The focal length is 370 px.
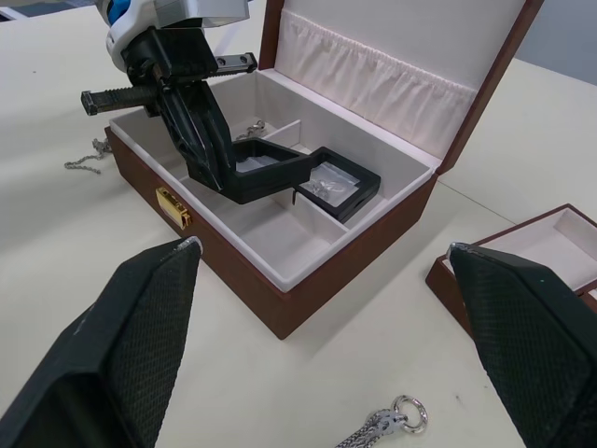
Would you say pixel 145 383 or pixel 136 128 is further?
pixel 136 128

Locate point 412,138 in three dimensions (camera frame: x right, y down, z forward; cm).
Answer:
(10.2, -7.3, 31.9)

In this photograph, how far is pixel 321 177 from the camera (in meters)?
0.341

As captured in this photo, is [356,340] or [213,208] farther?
[213,208]

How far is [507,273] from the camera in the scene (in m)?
0.077

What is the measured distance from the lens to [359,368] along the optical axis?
0.775ft

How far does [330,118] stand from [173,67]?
159mm

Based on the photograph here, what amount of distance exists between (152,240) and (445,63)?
0.271 meters

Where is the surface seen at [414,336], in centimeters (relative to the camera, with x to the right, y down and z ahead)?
(8.3, 8.0, 25.4)

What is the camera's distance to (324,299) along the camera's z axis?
0.843 ft

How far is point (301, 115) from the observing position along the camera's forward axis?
0.367m

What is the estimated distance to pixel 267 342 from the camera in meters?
0.244

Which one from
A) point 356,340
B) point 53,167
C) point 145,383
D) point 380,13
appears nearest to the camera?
point 145,383

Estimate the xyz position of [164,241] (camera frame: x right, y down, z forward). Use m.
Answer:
(-0.107, 0.016, 0.296)

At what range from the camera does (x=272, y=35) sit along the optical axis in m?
0.379

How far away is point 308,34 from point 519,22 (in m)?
0.190

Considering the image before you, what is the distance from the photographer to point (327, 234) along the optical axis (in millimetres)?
296

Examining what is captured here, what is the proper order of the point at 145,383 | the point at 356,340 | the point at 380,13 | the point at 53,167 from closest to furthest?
the point at 145,383
the point at 356,340
the point at 380,13
the point at 53,167

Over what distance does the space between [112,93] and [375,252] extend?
0.216 meters

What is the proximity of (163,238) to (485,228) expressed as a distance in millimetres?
286

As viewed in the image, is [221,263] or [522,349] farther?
[221,263]

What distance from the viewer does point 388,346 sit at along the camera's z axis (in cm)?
24.8

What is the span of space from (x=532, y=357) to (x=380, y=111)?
291 mm
